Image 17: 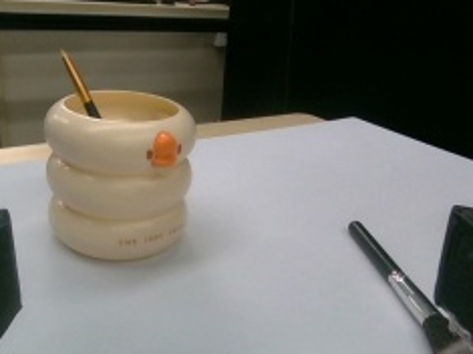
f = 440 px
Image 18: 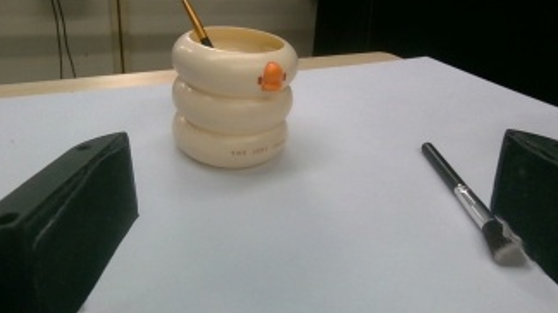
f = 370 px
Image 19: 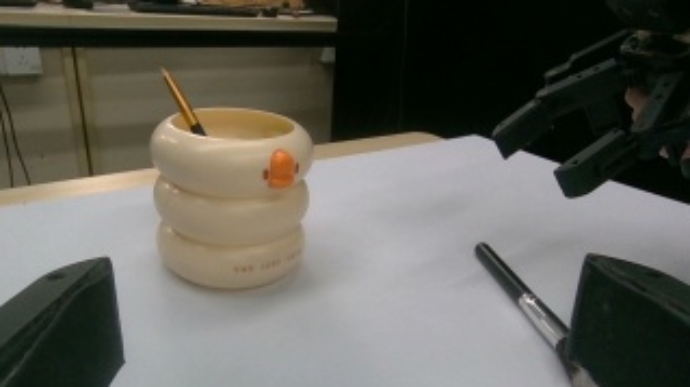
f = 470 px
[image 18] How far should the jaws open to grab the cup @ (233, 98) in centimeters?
9.6 cm.

